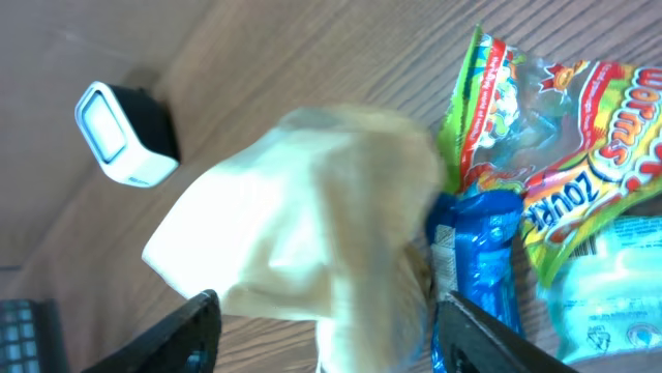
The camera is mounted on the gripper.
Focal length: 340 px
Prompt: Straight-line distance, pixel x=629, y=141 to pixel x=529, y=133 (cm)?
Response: 5.0

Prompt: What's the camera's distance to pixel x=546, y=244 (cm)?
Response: 16.9

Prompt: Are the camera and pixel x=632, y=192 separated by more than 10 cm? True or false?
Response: True

